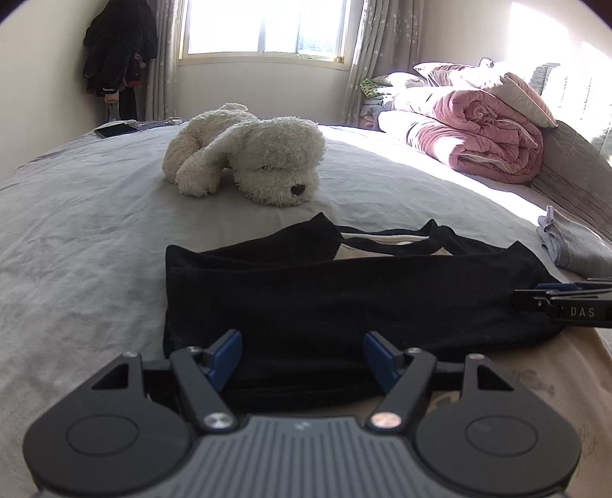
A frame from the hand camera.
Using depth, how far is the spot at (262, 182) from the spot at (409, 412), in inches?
Roughly 12.4 in.

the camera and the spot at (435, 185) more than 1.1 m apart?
Nope.

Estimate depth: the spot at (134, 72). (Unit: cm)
Roughly 151.0 cm.

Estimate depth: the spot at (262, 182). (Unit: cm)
Roughly 33.5 cm.

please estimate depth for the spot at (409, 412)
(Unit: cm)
Roughly 6.2 cm.

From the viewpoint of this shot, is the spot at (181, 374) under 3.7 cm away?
Nope.

